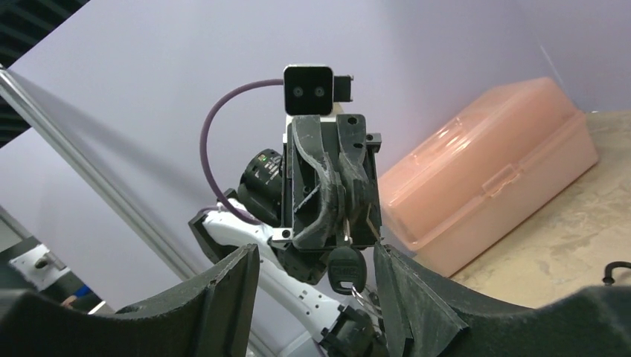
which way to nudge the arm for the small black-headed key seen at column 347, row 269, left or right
right
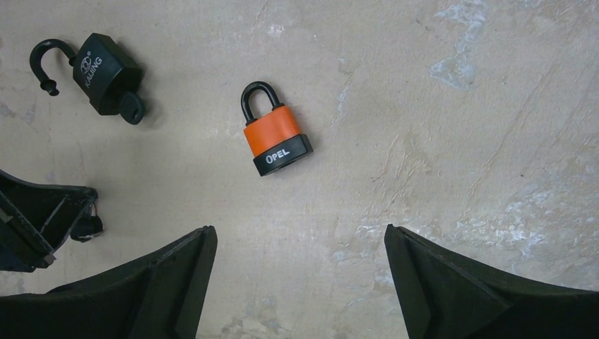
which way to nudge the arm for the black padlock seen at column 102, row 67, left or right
left
